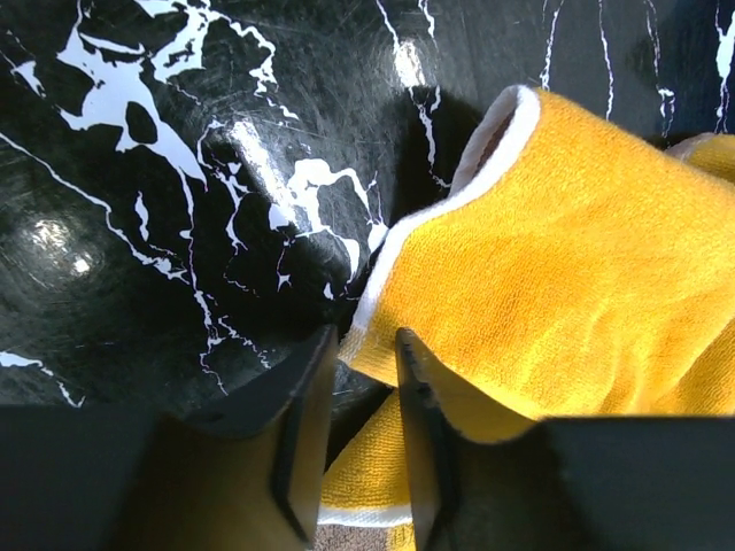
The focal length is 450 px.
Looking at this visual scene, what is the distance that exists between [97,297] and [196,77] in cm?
6.2

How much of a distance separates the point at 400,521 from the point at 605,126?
14.4 centimetres

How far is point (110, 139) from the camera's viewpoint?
0.347 feet

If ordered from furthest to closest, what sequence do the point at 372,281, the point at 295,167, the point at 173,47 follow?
the point at 372,281 > the point at 295,167 > the point at 173,47

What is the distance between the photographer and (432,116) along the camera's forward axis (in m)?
0.140

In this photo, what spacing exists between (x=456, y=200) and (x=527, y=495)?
0.348 ft

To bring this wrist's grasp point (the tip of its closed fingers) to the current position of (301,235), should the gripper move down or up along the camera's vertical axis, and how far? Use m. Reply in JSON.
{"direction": "up", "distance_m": 0.033}

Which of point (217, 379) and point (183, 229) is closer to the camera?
point (183, 229)

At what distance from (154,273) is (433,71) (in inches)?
3.93

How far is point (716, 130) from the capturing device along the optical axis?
0.204 meters

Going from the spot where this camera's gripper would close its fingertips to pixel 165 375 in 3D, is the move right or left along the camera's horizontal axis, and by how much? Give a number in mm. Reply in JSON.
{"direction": "left", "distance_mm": 59}

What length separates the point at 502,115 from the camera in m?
0.128

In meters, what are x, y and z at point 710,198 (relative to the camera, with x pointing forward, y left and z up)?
(0.142, -0.109, 0.026)

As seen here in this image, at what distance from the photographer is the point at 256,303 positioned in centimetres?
13.7

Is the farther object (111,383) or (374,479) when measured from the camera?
(374,479)

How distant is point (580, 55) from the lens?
0.511 ft

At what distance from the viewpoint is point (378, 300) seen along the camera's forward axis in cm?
14.7

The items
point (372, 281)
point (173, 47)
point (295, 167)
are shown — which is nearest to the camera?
point (173, 47)

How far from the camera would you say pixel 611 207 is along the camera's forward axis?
0.136 metres

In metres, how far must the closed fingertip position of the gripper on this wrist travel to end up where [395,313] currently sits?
0.013

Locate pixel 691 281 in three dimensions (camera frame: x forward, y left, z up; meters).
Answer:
(0.167, -0.121, -0.001)

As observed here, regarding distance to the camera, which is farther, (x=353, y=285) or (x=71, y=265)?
(x=353, y=285)

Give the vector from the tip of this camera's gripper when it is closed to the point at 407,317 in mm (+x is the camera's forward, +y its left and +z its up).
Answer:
(3, -15, 7)

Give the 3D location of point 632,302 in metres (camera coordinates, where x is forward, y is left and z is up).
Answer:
(0.180, -0.106, -0.009)

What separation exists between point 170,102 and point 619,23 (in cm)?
15.4

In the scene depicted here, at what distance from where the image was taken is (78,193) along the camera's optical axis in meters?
0.107

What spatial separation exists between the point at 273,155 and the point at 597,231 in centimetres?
10.5
